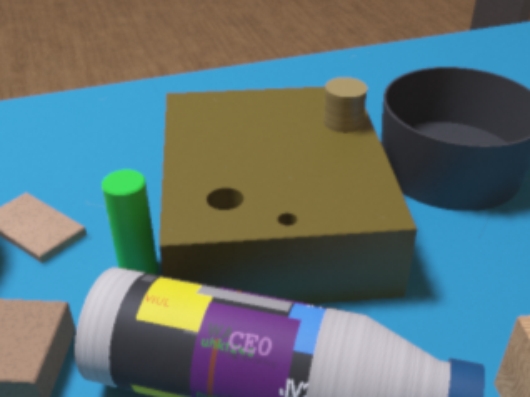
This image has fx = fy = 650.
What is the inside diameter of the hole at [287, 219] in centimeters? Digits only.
1.0
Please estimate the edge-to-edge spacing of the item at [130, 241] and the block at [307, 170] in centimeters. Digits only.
0.6
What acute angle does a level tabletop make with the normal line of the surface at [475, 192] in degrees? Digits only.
6
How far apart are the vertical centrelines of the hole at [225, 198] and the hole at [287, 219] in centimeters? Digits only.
3.5
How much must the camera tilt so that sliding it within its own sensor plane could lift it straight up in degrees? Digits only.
37
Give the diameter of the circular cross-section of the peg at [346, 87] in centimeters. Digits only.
2.4
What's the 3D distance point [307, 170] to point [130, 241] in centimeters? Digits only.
9.9
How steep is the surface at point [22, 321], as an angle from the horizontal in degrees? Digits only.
0
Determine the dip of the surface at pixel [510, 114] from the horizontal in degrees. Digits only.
86
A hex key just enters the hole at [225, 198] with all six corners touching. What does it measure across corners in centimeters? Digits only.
1.9
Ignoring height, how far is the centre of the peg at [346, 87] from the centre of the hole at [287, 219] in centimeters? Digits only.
9.8
